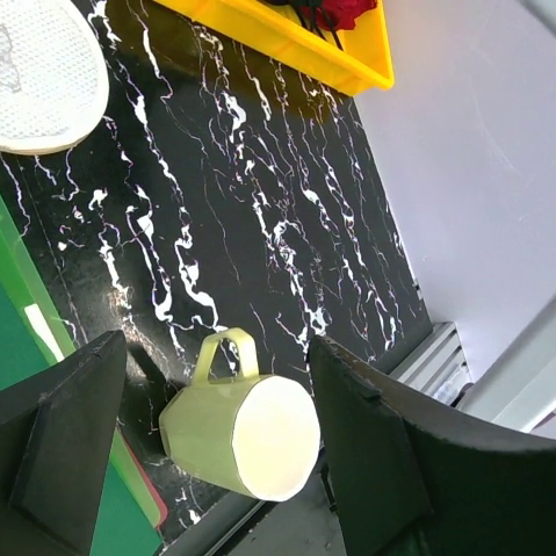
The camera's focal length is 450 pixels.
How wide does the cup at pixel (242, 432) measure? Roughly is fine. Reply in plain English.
The cup at pixel (242, 432) measures 11 centimetres across.
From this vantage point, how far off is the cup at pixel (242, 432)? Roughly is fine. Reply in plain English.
The distance between the lens and the cup at pixel (242, 432) is 29 centimetres.
